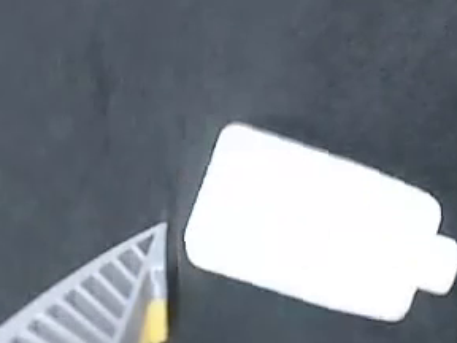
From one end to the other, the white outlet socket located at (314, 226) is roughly 61 millimetres.
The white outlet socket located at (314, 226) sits 164 millimetres from the camera.
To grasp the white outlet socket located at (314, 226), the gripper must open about 34 millimetres.
